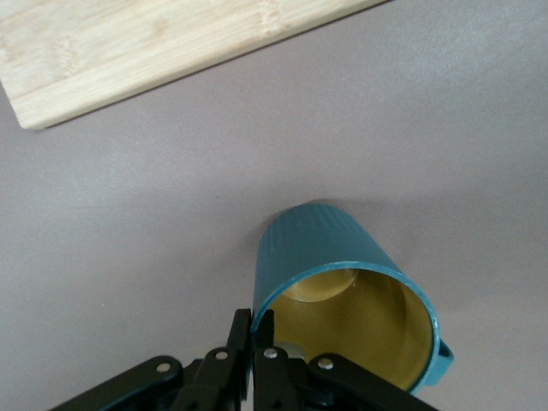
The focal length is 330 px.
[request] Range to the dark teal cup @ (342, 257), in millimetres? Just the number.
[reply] 141
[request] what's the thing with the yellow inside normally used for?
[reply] It's normally used for drinking beverages like coffee or tea.
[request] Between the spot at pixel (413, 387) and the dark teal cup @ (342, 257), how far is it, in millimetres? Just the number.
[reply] 73
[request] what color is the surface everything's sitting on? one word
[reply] Gray
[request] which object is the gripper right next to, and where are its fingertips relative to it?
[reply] The gripper is next to the blue mug, with its fingertips at the mug's rim.
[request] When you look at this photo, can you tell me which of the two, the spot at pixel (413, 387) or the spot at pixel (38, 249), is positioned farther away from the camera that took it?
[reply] spot at pixel (38, 249)
